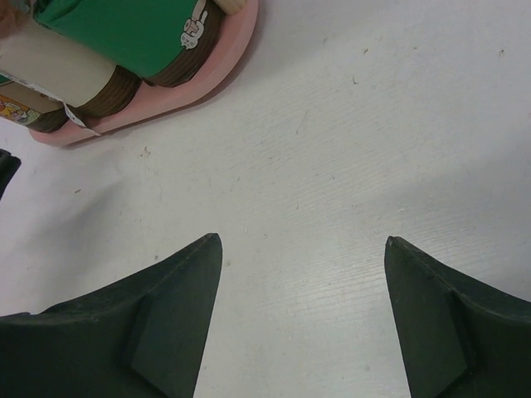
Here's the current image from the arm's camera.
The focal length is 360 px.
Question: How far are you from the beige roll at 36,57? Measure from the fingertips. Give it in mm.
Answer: approx 336 millimeters

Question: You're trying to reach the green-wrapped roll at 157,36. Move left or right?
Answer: Left for the green-wrapped roll at 157,36.

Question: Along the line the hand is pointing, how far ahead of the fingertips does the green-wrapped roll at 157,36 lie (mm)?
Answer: I'd say 231 millimeters.

